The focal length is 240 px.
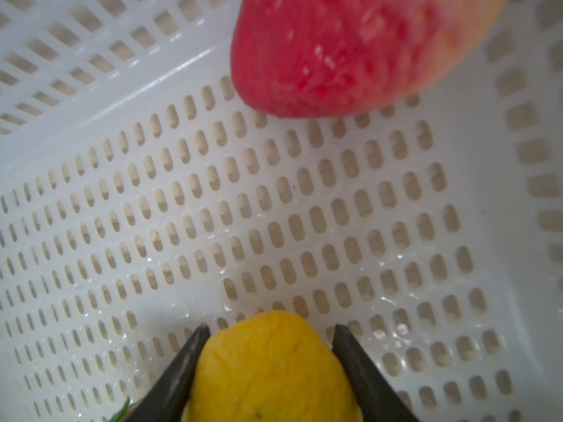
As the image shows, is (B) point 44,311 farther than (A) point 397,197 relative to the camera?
Yes

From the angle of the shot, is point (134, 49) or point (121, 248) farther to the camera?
point (121, 248)

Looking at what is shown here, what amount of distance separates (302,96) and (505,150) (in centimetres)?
7.7

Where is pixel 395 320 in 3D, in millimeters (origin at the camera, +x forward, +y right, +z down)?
(102, 47, 43)

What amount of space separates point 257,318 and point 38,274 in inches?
5.64

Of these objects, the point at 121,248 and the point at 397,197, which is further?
the point at 121,248

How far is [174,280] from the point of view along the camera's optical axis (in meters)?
0.116

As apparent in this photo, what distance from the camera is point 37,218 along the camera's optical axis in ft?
0.423

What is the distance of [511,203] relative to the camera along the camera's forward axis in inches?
3.54

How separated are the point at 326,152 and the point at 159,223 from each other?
85mm

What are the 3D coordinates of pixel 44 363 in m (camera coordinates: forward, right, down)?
(0.138, -0.144, 0.086)

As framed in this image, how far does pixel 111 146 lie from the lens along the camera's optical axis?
0.116 m

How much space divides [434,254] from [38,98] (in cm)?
17.5

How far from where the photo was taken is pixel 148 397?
6.1cm

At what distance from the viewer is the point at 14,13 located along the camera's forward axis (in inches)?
2.76

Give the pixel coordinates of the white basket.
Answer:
(559, 183)

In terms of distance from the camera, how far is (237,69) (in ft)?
0.258

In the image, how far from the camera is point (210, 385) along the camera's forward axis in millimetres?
67

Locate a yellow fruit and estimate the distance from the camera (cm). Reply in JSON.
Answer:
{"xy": [267, 368], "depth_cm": 6.7}
